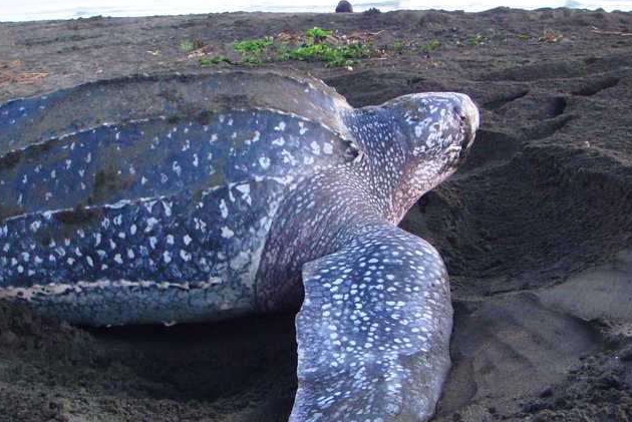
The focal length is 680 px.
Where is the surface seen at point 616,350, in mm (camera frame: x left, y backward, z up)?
(-728, -1643, -338)

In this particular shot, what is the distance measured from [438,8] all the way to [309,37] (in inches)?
97.5

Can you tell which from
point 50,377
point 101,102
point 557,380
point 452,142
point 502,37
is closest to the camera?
point 557,380

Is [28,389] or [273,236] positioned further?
[273,236]

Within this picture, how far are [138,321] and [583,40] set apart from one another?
4.21 m

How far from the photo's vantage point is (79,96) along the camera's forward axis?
2.39m

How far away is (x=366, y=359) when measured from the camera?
5.51ft

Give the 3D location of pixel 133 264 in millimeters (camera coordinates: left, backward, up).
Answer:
(583, -2166, -170)

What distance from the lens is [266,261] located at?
2.20m

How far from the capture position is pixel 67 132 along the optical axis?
227 cm

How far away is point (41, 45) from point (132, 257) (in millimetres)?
5699

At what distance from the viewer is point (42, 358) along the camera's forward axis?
203 cm

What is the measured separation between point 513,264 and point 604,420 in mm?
1170

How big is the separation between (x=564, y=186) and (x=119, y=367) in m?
1.90

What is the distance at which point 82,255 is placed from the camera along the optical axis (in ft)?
7.16

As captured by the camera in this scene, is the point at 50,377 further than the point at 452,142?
No

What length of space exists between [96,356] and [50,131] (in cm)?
78

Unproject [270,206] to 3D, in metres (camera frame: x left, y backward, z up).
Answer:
(0.15, -2.18, 0.01)

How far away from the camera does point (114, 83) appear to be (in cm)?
240

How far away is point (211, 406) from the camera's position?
1831mm

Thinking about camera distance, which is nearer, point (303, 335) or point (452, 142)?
point (303, 335)

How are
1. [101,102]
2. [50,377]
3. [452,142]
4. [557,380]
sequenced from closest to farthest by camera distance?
1. [557,380]
2. [50,377]
3. [101,102]
4. [452,142]

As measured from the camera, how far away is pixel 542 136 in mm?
3316
